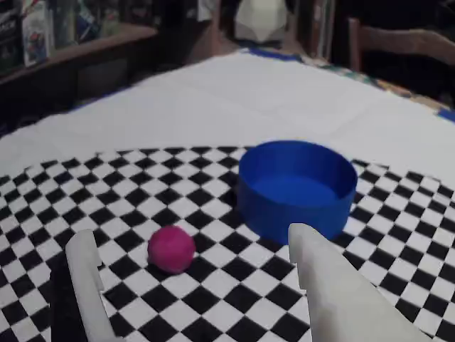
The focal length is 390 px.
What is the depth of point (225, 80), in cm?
58.6
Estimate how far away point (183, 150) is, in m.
0.409
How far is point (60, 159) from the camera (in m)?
0.380
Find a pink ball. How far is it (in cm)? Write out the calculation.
Position in the image: (171, 249)
Edges: (151, 238), (192, 259)
Size in pixels = sqrt((192 - 151)^2 + (259 - 238)^2) = 46 px
True size ≈ 3.2 cm
Depth = focal length * true size / size in pixels = 390 * 3.2 / 46 = 27.1 cm
